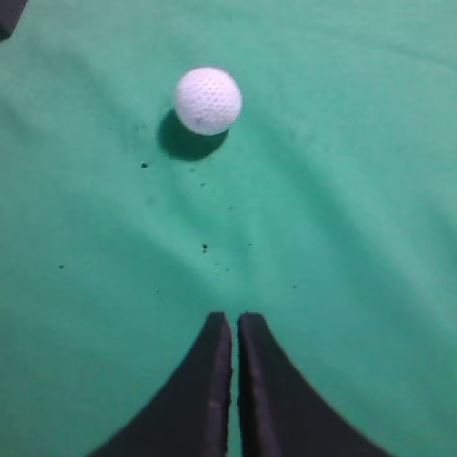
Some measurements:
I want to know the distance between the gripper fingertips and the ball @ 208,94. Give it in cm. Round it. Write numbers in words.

Seventeen centimetres.

